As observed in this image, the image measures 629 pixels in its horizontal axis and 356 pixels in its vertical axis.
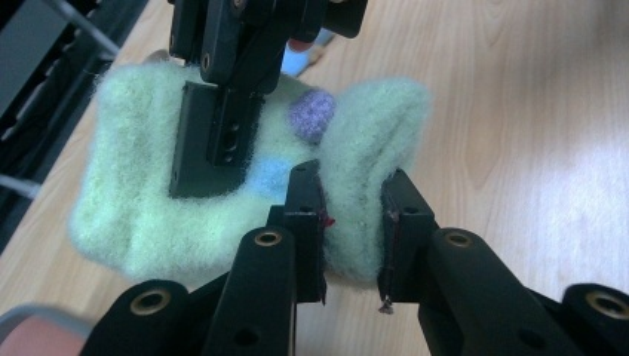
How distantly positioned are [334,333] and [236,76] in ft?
0.622

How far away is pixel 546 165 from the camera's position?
21.5cm

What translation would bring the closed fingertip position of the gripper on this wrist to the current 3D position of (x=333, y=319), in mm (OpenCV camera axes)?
(3, 90, 107)

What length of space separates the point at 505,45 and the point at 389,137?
0.792ft

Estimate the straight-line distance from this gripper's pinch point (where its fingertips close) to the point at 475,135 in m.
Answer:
0.172

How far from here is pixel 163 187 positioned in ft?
0.304

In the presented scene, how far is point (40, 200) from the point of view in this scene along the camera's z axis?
0.391 metres

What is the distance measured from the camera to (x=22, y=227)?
0.378 m

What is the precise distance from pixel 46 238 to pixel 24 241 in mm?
35

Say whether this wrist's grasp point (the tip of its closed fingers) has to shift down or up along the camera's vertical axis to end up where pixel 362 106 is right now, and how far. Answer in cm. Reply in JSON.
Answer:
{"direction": "up", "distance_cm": 2.7}

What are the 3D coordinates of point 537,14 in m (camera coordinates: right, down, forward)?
(0.184, -0.136, 0.264)

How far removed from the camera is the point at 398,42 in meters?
0.301

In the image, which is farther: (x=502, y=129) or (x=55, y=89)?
(x=55, y=89)

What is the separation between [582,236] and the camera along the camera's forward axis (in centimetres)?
19.2

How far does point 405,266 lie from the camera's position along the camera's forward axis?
75 millimetres

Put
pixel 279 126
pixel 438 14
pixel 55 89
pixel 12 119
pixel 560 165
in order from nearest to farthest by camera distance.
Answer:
1. pixel 279 126
2. pixel 560 165
3. pixel 438 14
4. pixel 12 119
5. pixel 55 89

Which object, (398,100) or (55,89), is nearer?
(398,100)

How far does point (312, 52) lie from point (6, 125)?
1734 mm

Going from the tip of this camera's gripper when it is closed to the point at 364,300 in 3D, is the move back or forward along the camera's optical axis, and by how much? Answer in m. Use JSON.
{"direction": "forward", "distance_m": 0.105}

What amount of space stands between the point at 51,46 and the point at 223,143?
188.3 cm

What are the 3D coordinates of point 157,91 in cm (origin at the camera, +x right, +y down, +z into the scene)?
(-5.5, -3.0, 11.2)

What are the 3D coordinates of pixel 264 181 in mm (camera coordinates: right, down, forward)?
(-15, 1, 97)

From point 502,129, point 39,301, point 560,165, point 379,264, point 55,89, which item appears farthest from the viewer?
point 55,89

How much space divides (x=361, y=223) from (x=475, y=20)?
28.1 cm

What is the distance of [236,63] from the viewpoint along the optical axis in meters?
0.085

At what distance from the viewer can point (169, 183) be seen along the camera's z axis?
9.3 centimetres

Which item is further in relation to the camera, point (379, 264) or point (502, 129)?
point (502, 129)
